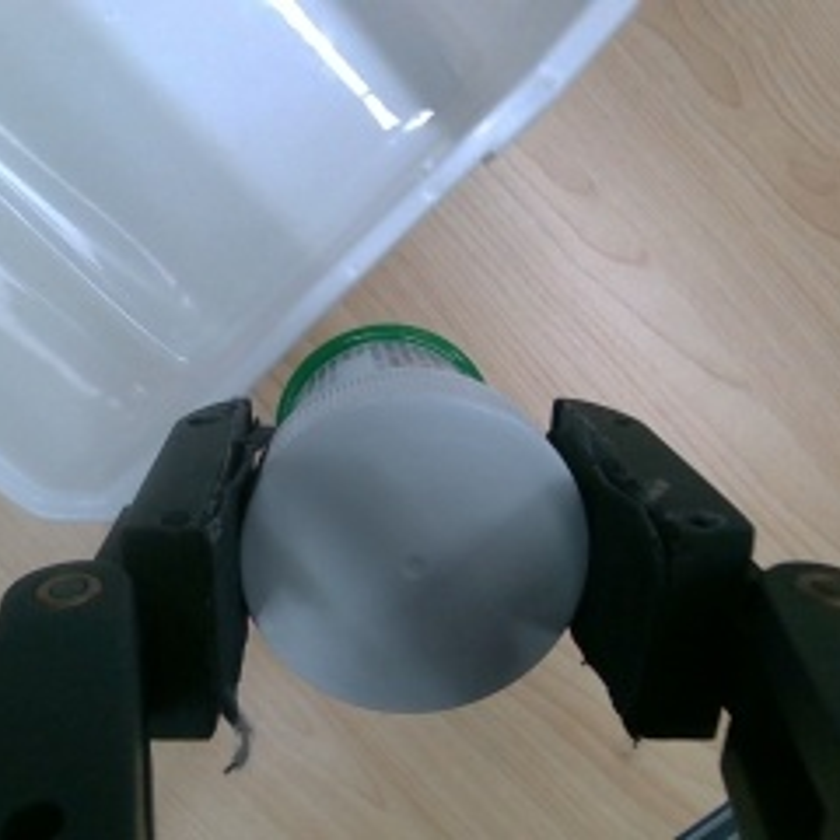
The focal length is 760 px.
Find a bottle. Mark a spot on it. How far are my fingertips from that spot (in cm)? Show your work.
Where the fingertips would meet: at (401, 463), depth ≈ 11.2 cm
Bottle: at (407, 526), depth ≈ 8.5 cm
Ahead = object depth − fingertip depth = 8.5 − 11.2 = -2.7 cm
Right of the fingertips ≈ -0.1 cm
Down from the fingertips ≈ 0.5 cm
Distance = √(ahead² + right² + down²) = √((-2.7)² + (-0.1)² + 0.5²) = 2.7 cm
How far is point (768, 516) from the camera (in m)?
0.303
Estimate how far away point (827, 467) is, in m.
0.298
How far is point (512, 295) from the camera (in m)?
0.282
